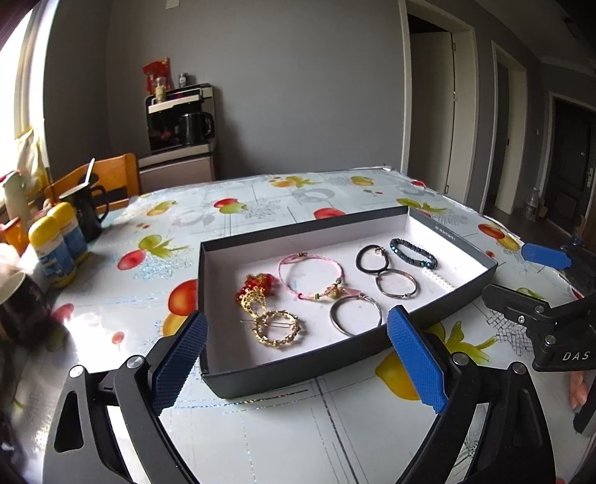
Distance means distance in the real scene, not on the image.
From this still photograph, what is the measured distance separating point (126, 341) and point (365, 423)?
22.2cm

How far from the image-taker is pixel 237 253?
0.27 metres

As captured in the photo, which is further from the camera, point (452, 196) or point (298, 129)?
point (452, 196)

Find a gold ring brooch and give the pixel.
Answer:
(277,329)

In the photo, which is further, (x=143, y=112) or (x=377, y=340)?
(x=143, y=112)

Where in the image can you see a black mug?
(85, 211)

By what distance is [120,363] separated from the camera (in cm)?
15.2

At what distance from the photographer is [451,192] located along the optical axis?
6.832 ft

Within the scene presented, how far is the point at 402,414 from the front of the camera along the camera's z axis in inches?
4.78

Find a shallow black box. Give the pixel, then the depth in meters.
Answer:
(337,362), 0.153 meters

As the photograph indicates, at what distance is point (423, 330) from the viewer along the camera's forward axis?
18.2cm

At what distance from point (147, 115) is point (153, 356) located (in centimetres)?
144.3

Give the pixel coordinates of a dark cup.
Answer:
[19,308]

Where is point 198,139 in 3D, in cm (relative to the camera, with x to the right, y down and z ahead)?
(-52.4, -54.0, 109.4)

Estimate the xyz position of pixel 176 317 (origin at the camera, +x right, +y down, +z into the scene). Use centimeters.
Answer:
(-12.3, 7.5, 20.9)

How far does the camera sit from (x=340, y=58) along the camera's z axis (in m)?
1.15

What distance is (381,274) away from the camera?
9.95 inches

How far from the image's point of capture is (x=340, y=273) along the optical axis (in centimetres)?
25.4

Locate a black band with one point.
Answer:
[372,258]

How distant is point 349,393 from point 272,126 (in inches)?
55.88

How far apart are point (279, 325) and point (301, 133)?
1.38 m

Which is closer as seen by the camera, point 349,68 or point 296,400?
point 296,400

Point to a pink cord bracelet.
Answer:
(312,277)
